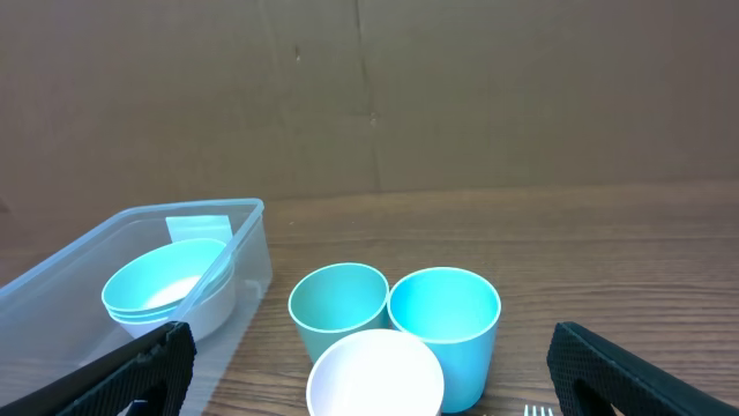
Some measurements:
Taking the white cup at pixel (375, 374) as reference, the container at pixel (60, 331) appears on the left side in the photo.
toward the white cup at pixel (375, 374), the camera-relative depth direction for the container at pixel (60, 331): closer
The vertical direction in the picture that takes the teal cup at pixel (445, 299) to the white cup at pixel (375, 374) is down.
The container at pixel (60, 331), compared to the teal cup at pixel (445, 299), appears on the left side in the image.
